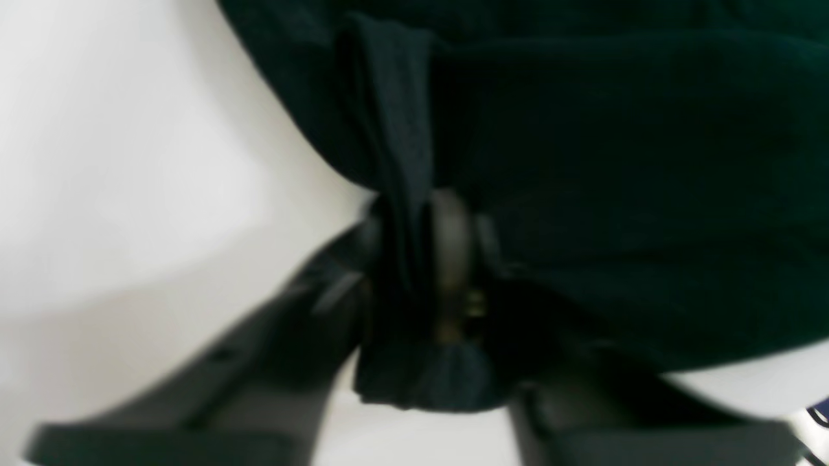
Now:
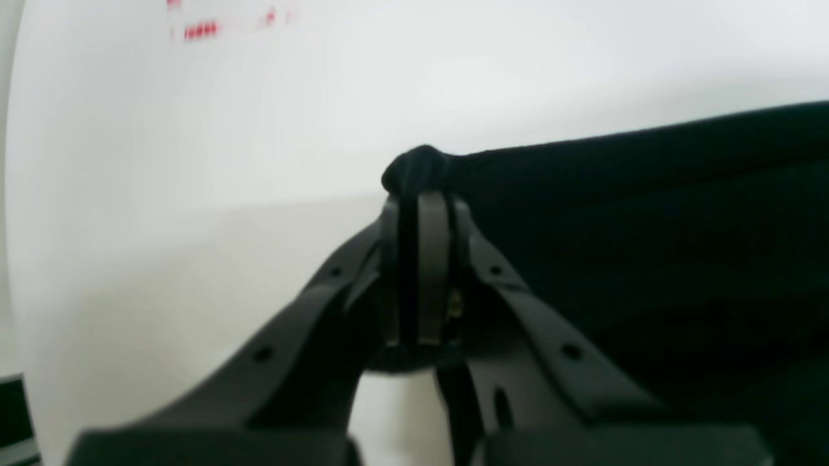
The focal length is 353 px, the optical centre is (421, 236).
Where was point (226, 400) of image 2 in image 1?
on the gripper
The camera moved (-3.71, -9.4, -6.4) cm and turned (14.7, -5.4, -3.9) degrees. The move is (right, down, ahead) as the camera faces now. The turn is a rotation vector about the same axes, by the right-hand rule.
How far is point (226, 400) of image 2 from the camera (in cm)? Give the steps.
In image 1: it moves with the camera, so can't triangulate
Depth by eye ≈ 5.2 cm
